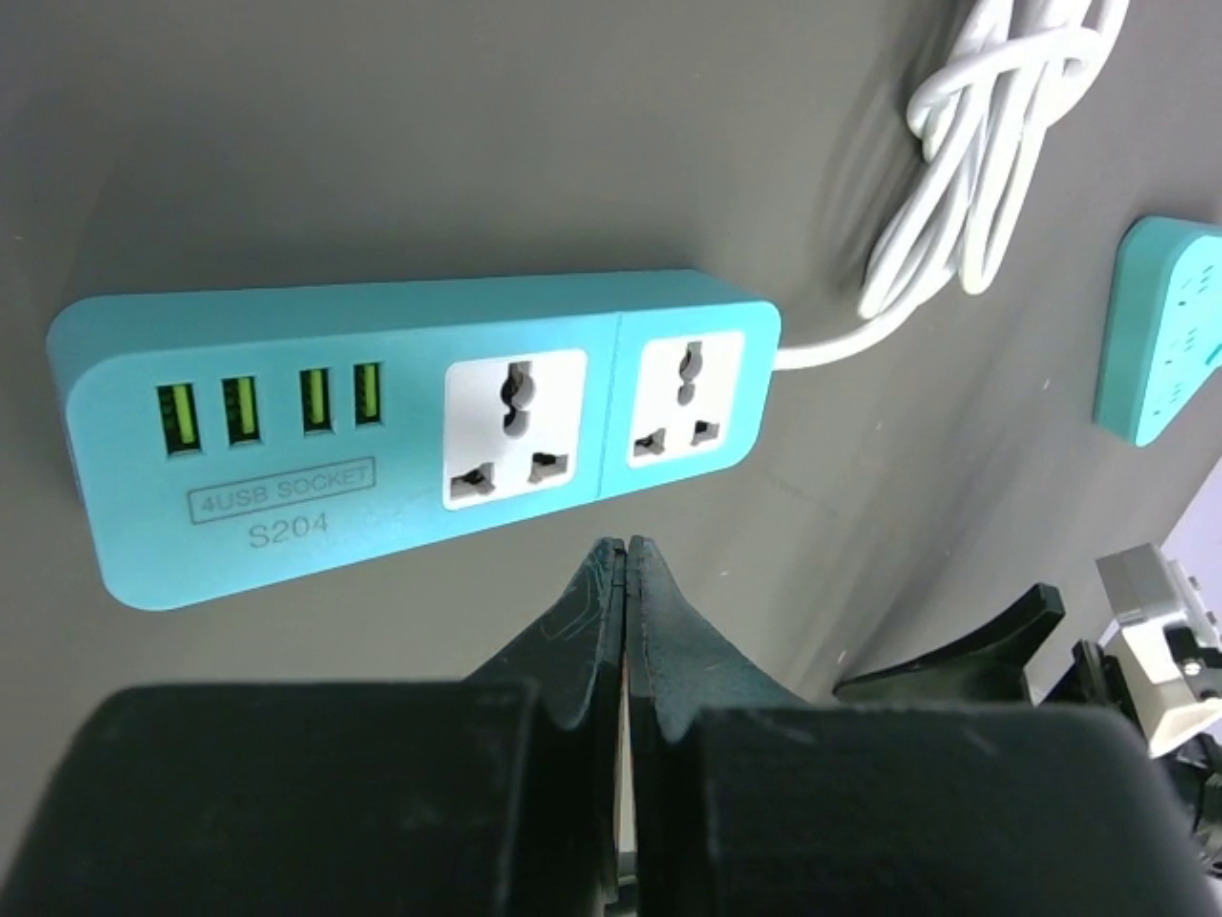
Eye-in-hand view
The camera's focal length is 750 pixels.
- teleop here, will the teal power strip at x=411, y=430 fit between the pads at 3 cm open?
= no
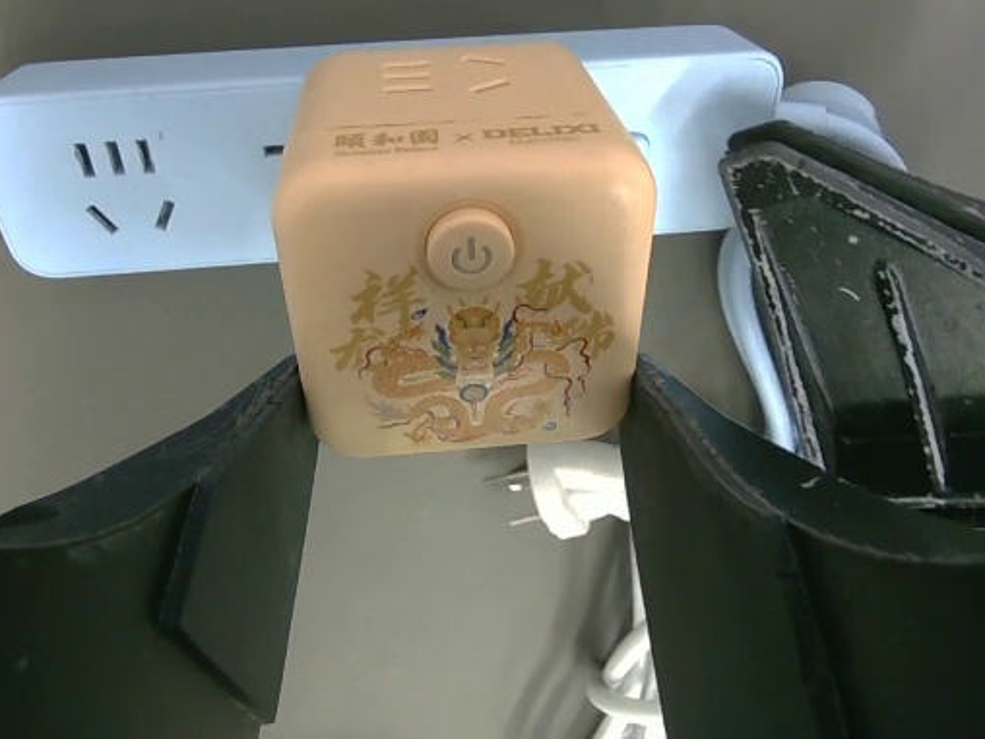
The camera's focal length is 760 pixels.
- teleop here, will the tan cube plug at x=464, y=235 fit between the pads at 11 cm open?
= yes
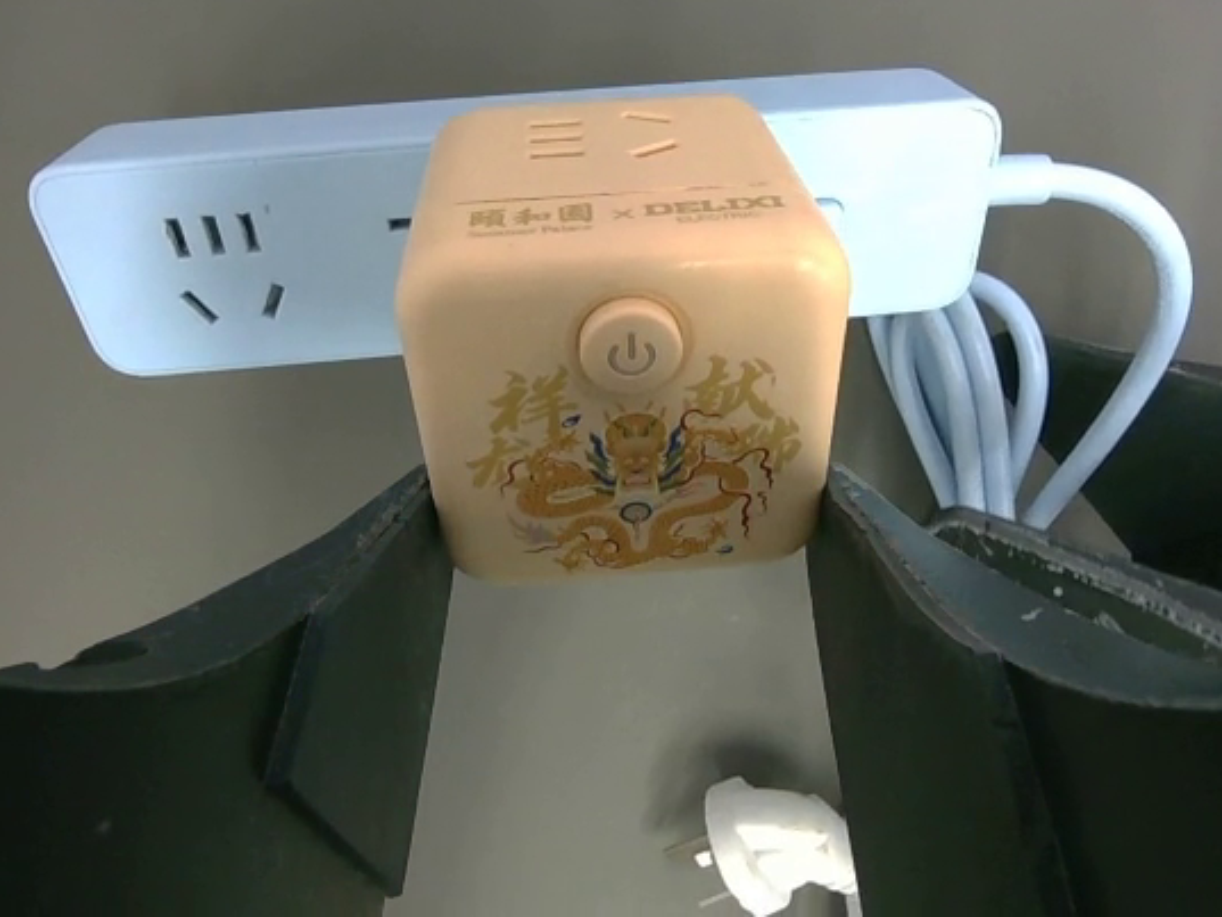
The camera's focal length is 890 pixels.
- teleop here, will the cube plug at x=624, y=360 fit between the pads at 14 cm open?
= yes
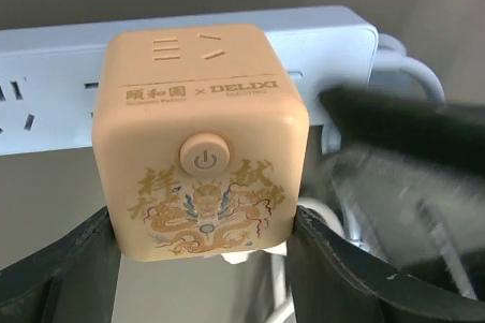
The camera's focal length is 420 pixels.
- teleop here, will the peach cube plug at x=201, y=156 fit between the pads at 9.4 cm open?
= yes
